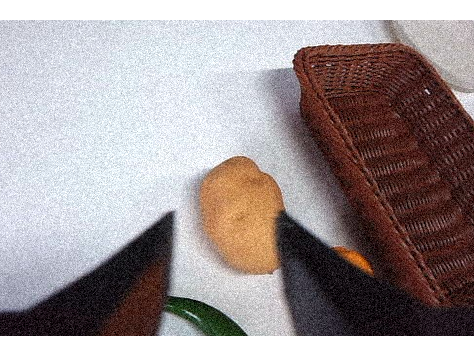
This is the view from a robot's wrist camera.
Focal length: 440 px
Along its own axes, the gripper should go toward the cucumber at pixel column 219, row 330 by 0.5 cm left and 16.2 cm down.
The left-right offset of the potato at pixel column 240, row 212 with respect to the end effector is 1.0 cm right.
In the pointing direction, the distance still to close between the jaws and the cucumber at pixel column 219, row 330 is 12.6 cm.
